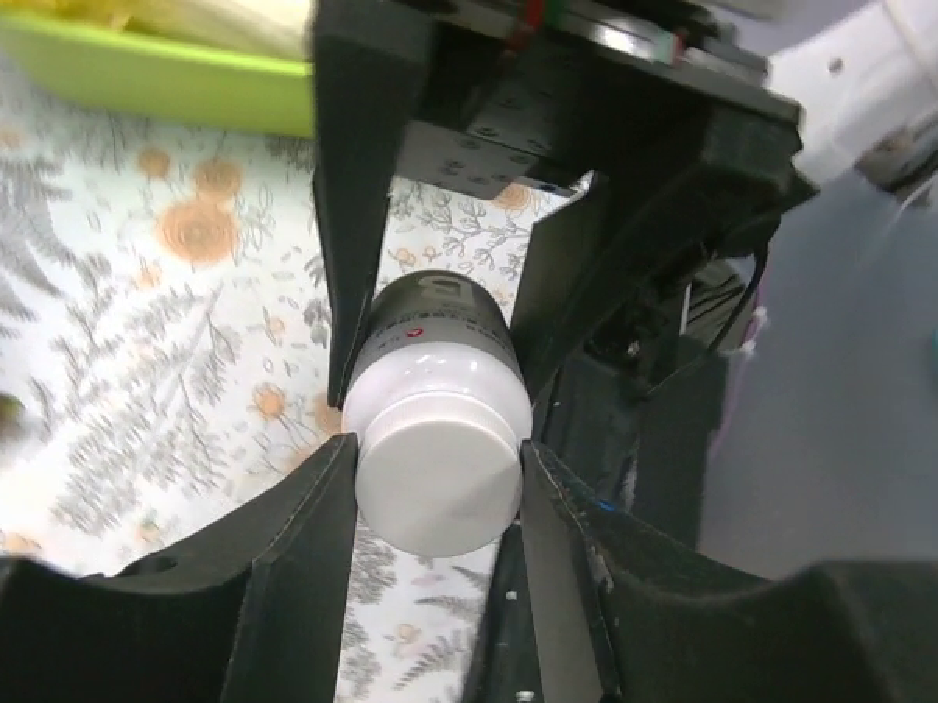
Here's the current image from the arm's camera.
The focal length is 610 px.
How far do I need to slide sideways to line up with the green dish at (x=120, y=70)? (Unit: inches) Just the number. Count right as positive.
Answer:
-7.0
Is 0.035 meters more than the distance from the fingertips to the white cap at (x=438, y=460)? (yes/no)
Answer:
Yes
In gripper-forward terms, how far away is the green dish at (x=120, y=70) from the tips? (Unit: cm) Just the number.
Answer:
25.6
